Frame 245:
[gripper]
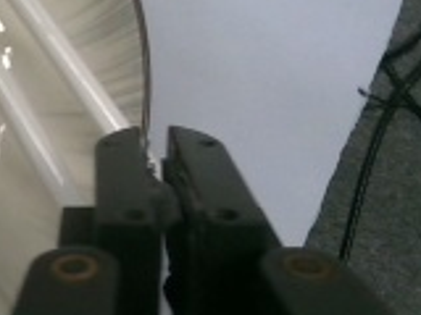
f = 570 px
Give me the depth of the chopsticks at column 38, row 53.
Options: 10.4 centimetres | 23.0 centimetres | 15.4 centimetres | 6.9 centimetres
15.4 centimetres
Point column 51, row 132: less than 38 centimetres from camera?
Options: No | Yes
Yes
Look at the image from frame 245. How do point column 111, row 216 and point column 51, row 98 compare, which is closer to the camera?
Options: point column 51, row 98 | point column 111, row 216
point column 111, row 216
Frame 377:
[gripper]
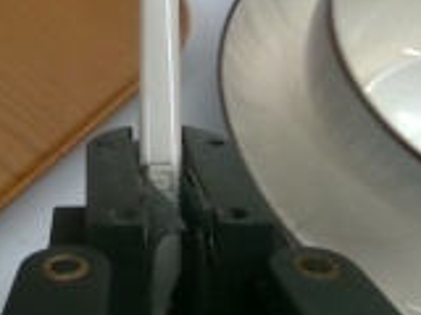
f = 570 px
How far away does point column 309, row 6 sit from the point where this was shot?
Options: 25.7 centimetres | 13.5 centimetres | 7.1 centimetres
25.7 centimetres
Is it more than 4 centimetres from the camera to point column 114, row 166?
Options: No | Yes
Yes
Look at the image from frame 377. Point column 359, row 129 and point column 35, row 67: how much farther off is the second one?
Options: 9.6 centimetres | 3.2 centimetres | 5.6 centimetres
5.6 centimetres
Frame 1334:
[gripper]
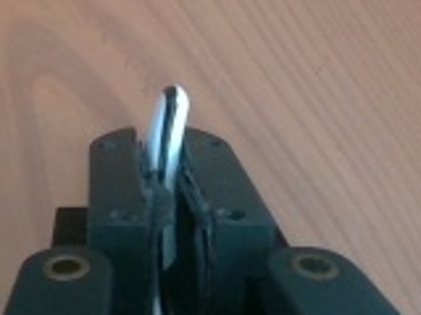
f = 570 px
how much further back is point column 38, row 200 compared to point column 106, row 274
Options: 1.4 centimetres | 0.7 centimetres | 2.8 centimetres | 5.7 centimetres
5.7 centimetres
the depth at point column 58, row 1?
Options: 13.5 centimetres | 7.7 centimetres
13.5 centimetres
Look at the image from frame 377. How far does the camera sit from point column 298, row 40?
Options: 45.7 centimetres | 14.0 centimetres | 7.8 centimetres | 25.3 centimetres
25.3 centimetres
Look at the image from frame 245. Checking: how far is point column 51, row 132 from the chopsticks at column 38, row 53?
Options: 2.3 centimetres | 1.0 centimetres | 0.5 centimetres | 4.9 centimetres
2.3 centimetres
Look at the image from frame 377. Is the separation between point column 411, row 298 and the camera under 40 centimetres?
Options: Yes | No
Yes
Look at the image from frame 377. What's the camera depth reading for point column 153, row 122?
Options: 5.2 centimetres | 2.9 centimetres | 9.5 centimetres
9.5 centimetres
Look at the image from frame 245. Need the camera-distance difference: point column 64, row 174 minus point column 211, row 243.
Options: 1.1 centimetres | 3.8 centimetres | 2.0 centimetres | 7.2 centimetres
7.2 centimetres
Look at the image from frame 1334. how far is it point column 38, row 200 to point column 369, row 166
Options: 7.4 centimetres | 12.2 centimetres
7.4 centimetres
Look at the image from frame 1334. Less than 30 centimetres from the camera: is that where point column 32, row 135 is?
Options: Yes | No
Yes
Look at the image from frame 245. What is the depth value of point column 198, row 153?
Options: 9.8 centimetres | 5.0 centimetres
9.8 centimetres
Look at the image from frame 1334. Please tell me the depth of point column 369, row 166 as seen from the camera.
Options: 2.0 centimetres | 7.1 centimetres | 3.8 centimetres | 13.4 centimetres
13.4 centimetres
